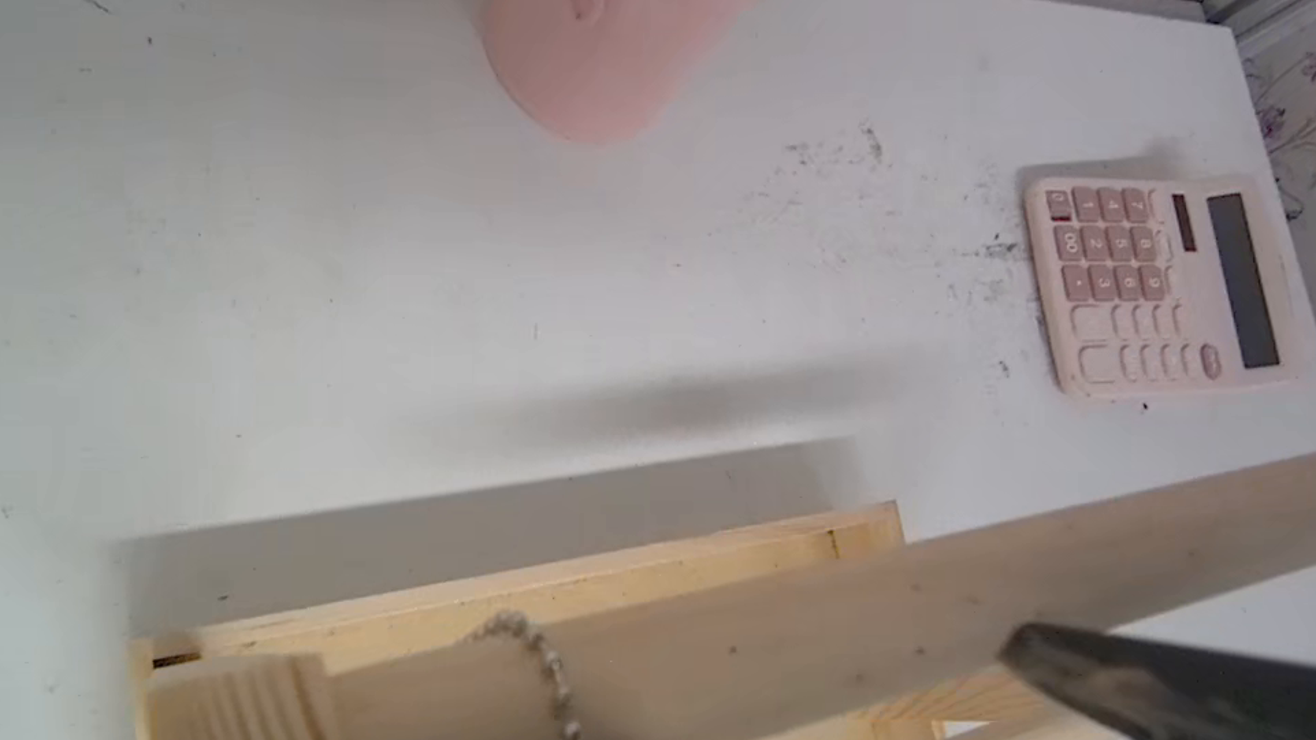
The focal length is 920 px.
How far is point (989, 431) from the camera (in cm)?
47.3
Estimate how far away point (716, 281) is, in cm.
42.5
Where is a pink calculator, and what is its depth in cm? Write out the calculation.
Location: (1159, 257)
Edge pixels: (1151, 182), (1171, 393)
Size in the image = sqrt((1171 - 1151)**2 + (393 - 182)**2) = 212 px
True size ~ 11.6 cm
Distance from the camera = focal length * true size / size in the image = 920 * 11.6 / 212 = 50.3 cm
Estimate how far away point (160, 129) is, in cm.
34.0
